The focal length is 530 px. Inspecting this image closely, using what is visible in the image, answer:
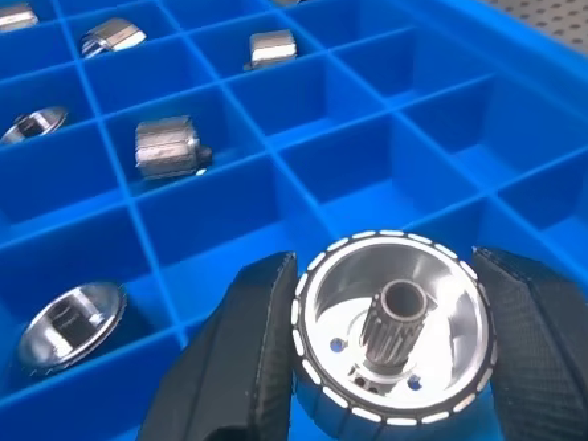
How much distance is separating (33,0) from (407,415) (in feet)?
1.09

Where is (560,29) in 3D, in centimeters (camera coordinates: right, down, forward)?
(17.9, -12.9, 33.7)

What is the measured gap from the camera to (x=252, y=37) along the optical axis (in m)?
0.27

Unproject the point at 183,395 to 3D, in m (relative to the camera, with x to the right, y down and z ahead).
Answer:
(-0.014, 0.022, 0.067)

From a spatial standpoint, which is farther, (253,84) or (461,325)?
(253,84)

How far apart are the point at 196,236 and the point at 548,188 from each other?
0.13m

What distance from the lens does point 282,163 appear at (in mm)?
192

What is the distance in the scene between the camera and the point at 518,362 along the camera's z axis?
3.10 inches

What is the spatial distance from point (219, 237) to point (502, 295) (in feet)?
0.44

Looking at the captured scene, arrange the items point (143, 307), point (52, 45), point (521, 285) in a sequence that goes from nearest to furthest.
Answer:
point (521, 285), point (143, 307), point (52, 45)

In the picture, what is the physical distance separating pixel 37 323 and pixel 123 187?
2.37 inches

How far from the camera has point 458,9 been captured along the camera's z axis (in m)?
0.23

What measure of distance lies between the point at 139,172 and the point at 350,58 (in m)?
0.11

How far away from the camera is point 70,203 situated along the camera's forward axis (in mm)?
227

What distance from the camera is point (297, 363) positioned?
0.286 ft

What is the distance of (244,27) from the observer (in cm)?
27.6

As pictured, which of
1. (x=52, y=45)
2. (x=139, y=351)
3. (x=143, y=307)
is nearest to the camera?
(x=139, y=351)

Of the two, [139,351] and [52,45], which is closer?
[139,351]

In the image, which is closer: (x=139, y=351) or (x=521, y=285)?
(x=521, y=285)

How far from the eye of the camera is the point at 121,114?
8.62 inches

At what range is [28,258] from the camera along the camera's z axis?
171 millimetres

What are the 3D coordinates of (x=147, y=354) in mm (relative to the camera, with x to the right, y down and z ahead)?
(-39, 36, 141)

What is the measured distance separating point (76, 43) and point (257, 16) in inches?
3.96
